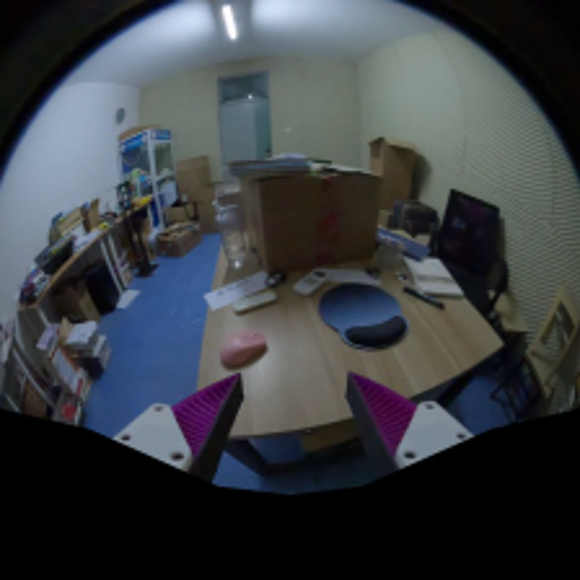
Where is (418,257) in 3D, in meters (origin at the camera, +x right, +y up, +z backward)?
(0.490, 0.122, -0.766)

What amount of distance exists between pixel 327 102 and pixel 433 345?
161.21 inches

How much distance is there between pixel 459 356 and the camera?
1.357 feet

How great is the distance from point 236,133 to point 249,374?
3829mm

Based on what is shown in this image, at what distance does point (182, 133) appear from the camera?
280.8 centimetres

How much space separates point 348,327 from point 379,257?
1.226 ft

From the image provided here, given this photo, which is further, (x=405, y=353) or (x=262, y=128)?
(x=262, y=128)

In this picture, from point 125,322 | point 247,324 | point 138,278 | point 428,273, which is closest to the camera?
point 247,324

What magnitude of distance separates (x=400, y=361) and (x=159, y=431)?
477 millimetres

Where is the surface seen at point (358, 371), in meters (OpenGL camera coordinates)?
(0.139, -0.167, -0.427)

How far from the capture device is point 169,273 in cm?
229.6

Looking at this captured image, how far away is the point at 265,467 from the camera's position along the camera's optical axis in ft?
2.263

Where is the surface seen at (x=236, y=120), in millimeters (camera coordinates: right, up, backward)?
(-880, 2778, -2864)

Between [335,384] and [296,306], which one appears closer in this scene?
[335,384]

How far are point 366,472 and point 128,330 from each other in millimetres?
1997

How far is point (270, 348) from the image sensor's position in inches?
19.40

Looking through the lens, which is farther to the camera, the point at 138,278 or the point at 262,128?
the point at 262,128

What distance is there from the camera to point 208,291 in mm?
1986

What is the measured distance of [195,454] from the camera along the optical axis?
6.3cm

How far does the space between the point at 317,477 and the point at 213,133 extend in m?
4.301

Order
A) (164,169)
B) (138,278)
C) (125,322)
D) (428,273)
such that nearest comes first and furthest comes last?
(428,273), (125,322), (138,278), (164,169)

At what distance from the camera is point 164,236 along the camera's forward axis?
2.561 metres

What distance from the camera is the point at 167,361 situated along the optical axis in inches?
52.15
